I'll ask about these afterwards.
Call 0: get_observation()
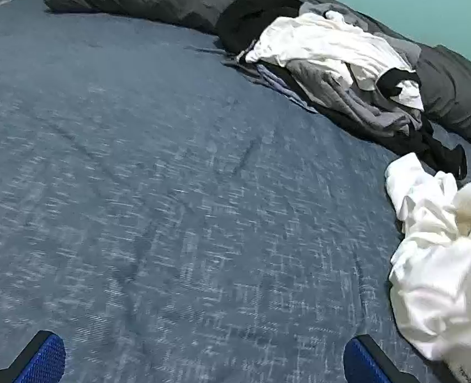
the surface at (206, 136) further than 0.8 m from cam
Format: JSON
{"estimate": false}
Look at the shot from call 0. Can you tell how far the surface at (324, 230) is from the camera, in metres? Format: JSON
{"estimate_m": 0.327}
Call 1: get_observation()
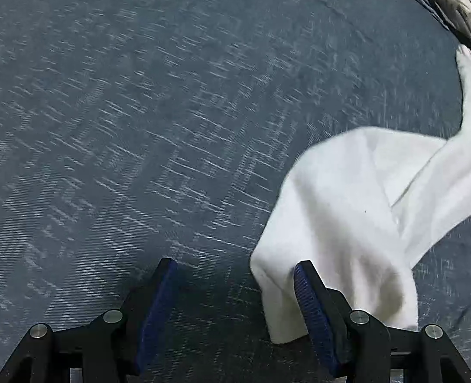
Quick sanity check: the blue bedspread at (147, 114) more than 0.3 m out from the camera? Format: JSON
{"estimate": false}
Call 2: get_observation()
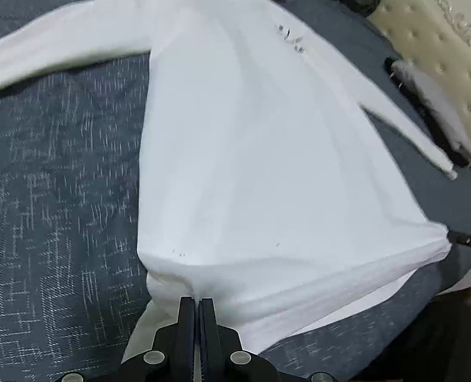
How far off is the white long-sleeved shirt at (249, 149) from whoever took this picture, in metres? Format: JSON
{"estimate_m": 0.246}
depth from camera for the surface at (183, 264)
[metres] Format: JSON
{"estimate_m": 0.160}
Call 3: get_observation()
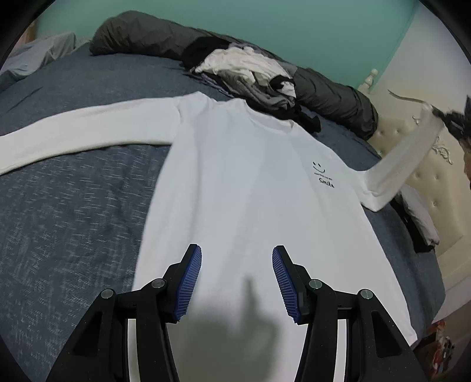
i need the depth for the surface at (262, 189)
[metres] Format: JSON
{"estimate_m": 0.269}
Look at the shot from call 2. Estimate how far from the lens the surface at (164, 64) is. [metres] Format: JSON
{"estimate_m": 0.264}
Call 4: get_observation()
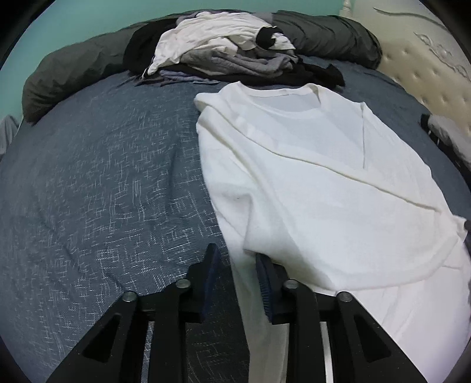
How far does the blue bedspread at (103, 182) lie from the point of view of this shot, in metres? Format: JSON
{"estimate_m": 0.169}
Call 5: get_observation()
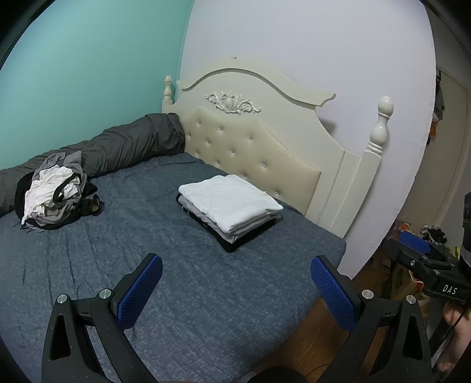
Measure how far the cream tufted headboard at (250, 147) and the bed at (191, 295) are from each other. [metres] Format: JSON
{"estimate_m": 0.656}
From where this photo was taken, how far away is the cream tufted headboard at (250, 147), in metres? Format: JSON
{"estimate_m": 0.816}
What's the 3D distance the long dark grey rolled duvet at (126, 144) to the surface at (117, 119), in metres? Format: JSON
{"estimate_m": 0.322}
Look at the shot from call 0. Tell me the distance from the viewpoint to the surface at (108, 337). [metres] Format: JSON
{"estimate_m": 0.187}
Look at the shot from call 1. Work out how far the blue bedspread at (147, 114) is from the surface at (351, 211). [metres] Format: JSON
{"estimate_m": 0.116}
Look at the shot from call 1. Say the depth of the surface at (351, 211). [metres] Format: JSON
{"estimate_m": 0.122}
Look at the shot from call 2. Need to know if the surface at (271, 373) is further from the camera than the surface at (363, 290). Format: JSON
{"estimate": false}
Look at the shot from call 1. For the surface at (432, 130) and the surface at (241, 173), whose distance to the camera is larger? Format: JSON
{"estimate": "surface at (432, 130)"}
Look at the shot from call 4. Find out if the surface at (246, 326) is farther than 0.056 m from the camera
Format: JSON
{"estimate": true}
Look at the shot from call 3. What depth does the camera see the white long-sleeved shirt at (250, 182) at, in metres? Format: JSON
{"estimate_m": 0.268}
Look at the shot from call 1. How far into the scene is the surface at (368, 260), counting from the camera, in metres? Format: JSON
{"estimate_m": 0.114}
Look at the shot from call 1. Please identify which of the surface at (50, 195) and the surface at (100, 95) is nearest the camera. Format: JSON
{"estimate": "surface at (50, 195)"}
